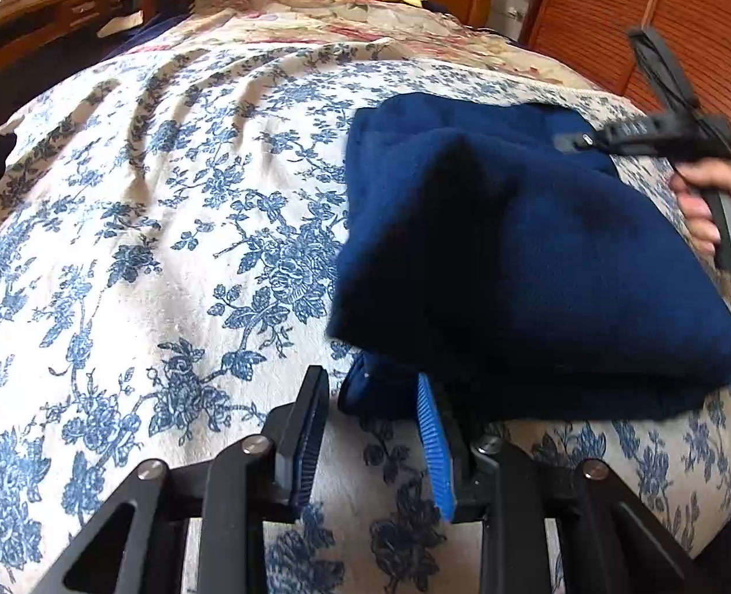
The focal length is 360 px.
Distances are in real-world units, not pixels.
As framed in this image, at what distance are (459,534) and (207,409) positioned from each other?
9.5cm

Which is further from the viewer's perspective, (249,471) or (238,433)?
(238,433)

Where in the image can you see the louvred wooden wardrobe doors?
(726, 16)

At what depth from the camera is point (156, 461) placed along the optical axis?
6.7 cm

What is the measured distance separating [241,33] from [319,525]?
919mm

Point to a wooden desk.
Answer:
(31, 24)

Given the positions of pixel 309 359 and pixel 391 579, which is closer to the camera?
pixel 391 579

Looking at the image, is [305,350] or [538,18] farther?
[538,18]

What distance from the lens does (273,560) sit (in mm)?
80

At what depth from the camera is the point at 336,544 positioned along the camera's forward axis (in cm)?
8.7

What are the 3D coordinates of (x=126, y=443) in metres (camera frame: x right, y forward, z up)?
(-0.081, 0.093, -0.050)

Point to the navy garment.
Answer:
(523, 247)

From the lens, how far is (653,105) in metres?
0.72

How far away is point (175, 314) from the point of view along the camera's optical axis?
14.1 cm

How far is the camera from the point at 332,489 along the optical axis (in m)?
0.10

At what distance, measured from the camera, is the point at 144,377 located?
11.2 centimetres

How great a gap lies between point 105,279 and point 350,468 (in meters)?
0.14

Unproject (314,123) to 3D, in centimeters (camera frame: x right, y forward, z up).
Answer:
(-5.1, 31.7, 16.9)

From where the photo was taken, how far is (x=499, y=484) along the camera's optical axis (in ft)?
0.21

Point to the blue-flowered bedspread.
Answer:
(145, 247)
